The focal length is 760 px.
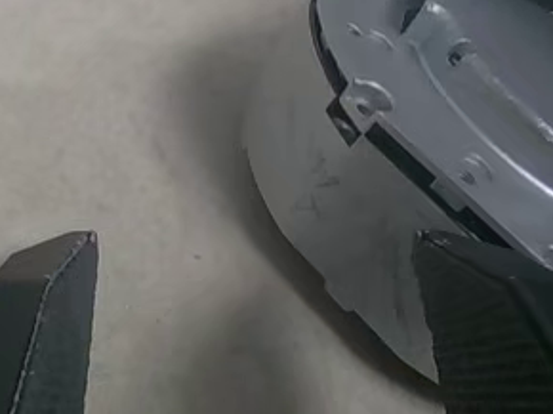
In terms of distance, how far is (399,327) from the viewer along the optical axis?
115 mm

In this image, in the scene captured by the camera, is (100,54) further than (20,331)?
Yes

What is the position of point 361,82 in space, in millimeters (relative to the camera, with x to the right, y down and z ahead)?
(12, -18, 109)

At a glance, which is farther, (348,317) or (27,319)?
(348,317)

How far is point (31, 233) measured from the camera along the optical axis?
0.113 meters

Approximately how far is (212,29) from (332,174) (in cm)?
7.3

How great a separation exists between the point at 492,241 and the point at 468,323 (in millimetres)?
14

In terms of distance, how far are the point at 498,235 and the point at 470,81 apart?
0.098 ft

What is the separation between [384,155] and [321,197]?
13mm

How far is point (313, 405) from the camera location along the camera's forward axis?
0.117 m

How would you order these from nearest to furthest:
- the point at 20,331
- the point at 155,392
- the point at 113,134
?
the point at 20,331, the point at 155,392, the point at 113,134

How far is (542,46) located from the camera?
13.6 centimetres

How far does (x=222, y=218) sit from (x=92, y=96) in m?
0.034

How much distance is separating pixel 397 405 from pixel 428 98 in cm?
4.9

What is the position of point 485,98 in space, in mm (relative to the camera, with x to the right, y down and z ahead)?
(31, -17, 119)

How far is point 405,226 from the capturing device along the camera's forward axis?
0.109 metres

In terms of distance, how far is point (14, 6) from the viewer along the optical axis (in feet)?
0.480

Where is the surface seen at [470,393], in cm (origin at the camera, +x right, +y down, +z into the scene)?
(2.2, 2.2, 9.3)

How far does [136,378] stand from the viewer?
0.105 m

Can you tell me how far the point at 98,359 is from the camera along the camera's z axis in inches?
4.10

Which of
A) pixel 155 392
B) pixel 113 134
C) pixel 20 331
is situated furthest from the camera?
pixel 113 134

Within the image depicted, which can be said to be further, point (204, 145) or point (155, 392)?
point (204, 145)

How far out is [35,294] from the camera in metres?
0.078
